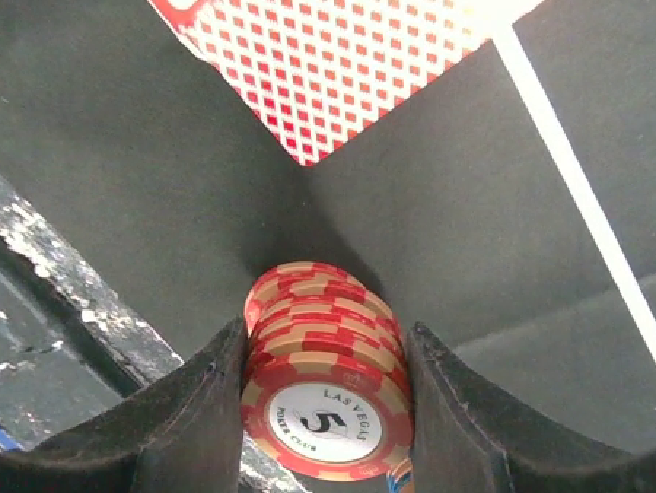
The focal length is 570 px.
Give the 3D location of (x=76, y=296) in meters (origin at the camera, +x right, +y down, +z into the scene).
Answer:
(-0.088, 0.018, 0.200)

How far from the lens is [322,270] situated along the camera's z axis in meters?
0.16

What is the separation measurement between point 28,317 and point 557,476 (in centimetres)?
19.2

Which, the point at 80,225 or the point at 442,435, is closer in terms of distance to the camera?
the point at 442,435

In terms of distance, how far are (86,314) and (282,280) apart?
0.09 metres

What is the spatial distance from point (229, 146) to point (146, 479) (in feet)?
0.32

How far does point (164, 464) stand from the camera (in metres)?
0.07

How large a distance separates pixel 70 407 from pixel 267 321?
12.5 cm

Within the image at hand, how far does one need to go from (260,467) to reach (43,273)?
113mm

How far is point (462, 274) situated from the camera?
155 millimetres

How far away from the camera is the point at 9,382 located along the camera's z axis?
213 mm

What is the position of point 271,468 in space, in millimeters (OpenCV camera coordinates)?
(-23, 91, 231)

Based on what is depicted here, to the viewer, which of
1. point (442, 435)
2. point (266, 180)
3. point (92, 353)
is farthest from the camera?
point (92, 353)

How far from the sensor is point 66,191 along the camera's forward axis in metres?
0.16

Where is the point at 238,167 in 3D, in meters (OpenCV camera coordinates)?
(-0.023, -0.020, 0.148)

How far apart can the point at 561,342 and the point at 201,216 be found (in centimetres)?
10.8

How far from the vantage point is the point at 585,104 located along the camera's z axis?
12.7cm

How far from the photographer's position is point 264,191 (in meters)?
0.15

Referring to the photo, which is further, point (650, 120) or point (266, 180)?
point (266, 180)

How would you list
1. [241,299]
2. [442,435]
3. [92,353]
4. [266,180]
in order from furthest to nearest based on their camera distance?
1. [92,353]
2. [241,299]
3. [266,180]
4. [442,435]

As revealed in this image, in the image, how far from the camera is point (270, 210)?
15.4 centimetres

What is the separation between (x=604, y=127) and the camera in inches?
5.10

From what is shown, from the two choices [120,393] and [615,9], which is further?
[120,393]
